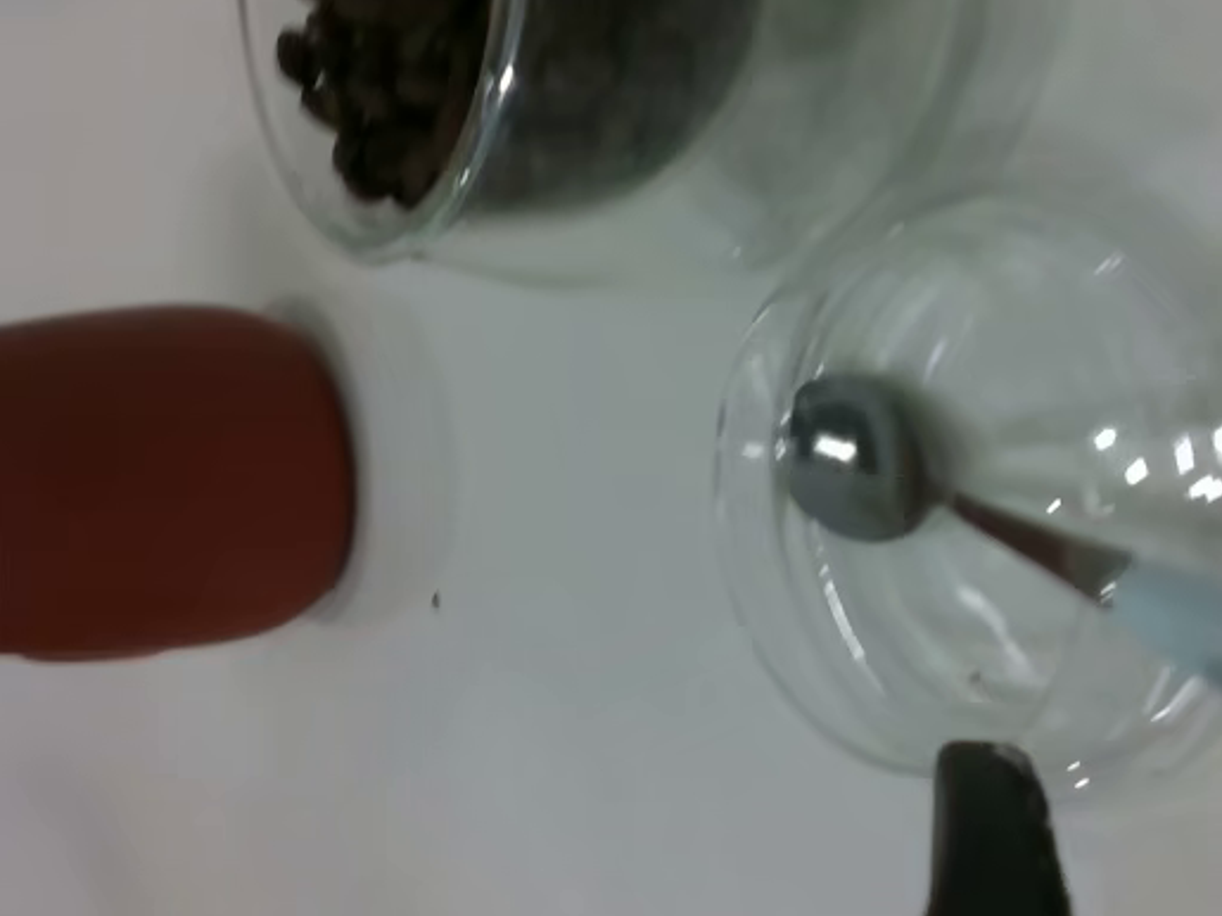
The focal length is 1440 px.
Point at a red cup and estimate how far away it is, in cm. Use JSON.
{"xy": [174, 473], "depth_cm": 35.1}
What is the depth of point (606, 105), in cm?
17.7
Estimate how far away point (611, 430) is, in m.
0.288
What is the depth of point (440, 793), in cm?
36.2
